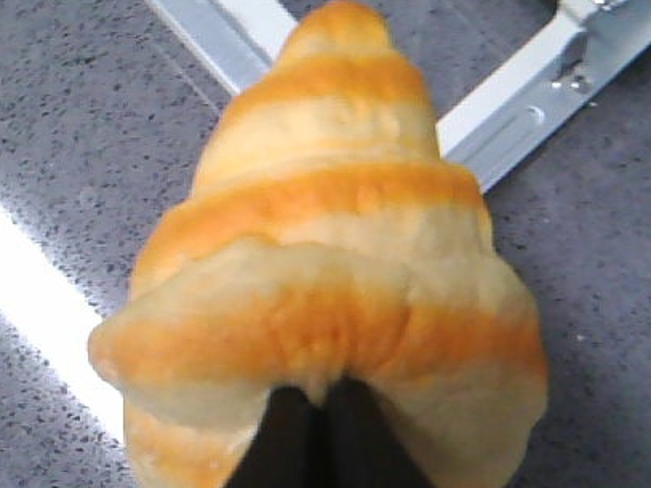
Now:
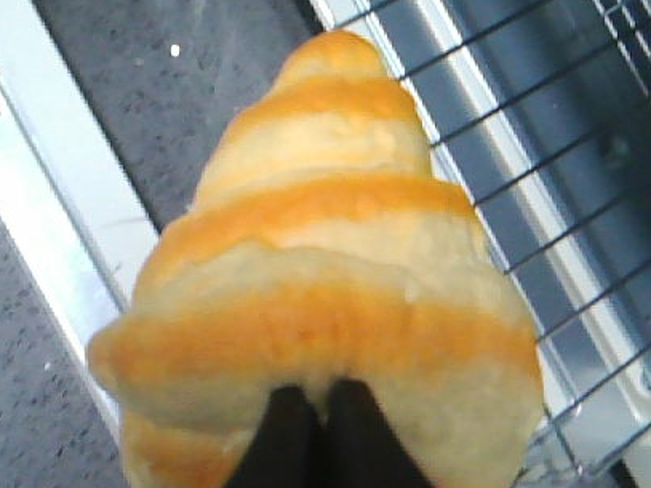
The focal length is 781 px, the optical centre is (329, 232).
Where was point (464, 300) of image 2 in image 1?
moved
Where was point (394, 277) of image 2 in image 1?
moved
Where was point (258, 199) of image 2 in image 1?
moved
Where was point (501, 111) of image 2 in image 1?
out of view
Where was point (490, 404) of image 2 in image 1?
moved
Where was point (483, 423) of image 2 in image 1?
moved
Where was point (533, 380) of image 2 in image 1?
moved
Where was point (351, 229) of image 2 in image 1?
moved
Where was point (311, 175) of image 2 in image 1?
moved
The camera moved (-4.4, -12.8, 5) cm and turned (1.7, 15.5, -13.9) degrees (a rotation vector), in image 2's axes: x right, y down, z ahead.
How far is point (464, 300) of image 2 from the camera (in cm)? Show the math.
In image 1: it moved, so can't triangulate
Estimated depth: about 12.1 cm
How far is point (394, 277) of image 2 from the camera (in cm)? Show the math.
In image 1: it moved, so can't triangulate
Estimated depth: about 11.6 cm
